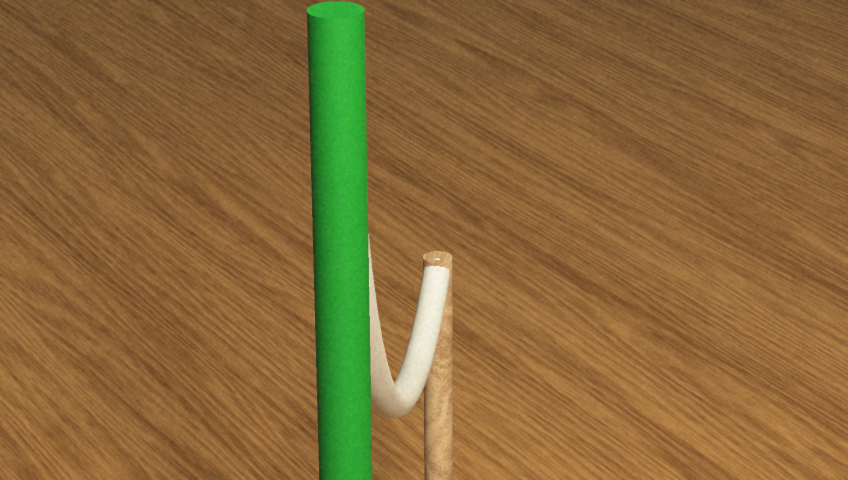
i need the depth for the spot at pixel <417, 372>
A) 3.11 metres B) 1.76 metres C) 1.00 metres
C
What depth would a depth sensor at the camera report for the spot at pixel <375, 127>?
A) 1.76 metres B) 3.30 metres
A
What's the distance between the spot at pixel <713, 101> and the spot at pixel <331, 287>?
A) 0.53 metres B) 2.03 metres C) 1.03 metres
C
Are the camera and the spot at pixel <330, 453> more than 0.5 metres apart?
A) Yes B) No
A
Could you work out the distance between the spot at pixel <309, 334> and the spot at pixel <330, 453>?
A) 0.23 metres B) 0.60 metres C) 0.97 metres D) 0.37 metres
B
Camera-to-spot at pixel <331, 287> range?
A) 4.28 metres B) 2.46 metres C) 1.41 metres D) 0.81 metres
D
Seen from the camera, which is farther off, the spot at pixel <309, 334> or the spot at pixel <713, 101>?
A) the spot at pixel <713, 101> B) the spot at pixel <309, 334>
A
